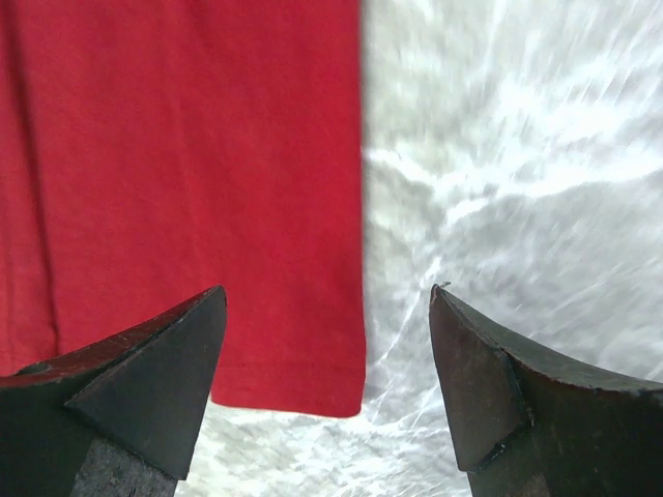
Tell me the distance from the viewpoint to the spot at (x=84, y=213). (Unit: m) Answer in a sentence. Looking through the camera, the spot at (x=84, y=213) is about 0.211 m away.
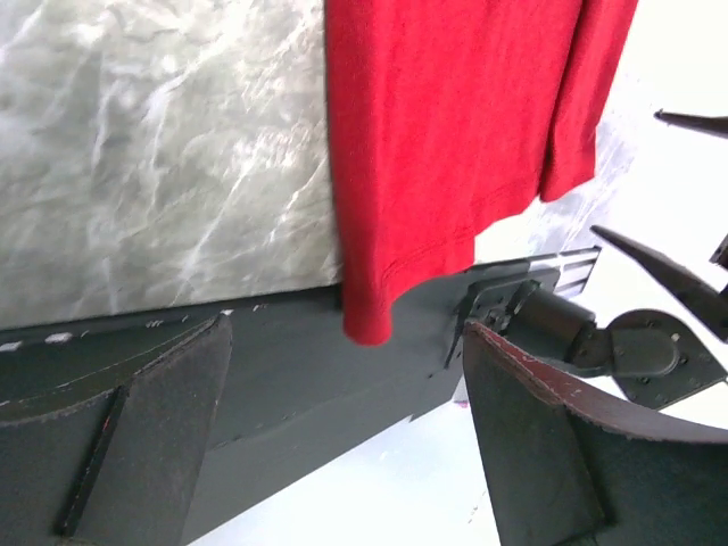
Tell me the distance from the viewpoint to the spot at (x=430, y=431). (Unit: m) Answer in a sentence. Looking through the camera, the spot at (x=430, y=431) is about 0.385 m away.
